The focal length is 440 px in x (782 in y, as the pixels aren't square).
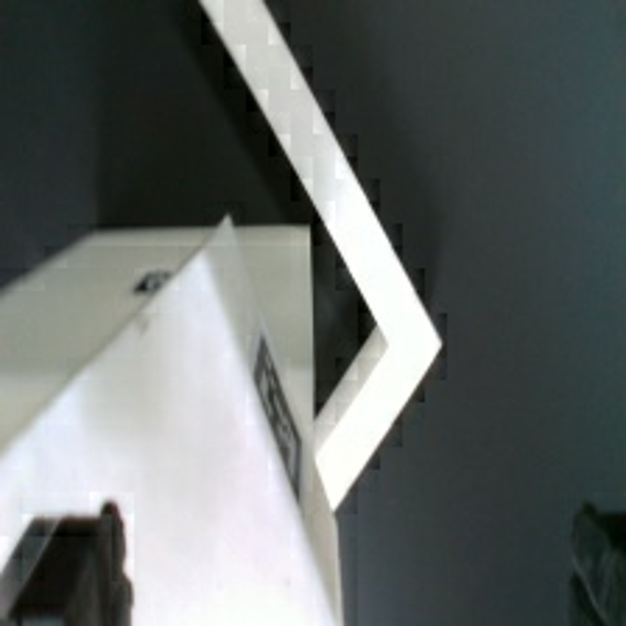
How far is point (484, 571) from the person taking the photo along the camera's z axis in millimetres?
285

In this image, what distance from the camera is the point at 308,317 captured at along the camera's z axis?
0.155 meters

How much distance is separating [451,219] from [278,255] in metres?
0.103

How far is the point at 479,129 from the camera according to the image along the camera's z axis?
0.245 metres

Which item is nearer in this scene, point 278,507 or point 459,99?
point 278,507

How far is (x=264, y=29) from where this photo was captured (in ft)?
0.681

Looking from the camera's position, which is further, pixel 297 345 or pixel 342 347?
pixel 342 347

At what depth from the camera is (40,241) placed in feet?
0.814

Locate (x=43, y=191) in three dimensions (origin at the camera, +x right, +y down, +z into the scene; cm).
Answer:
(-15.1, -3.6, 24.4)

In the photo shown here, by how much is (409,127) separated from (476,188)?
0.142 feet

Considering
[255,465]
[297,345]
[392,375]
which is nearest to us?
[255,465]

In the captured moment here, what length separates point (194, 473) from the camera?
0.091 meters

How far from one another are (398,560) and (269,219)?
0.146m

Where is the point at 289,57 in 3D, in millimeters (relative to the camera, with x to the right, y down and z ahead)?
(-13, -67, 210)

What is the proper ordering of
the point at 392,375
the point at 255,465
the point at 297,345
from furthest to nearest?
the point at 392,375
the point at 297,345
the point at 255,465

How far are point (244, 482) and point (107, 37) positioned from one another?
0.649ft

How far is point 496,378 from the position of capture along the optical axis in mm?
266

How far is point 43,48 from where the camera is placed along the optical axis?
0.765ft

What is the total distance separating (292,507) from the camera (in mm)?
93

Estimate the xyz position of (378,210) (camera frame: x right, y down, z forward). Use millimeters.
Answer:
(35, -31, 249)

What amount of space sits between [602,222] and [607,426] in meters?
0.073
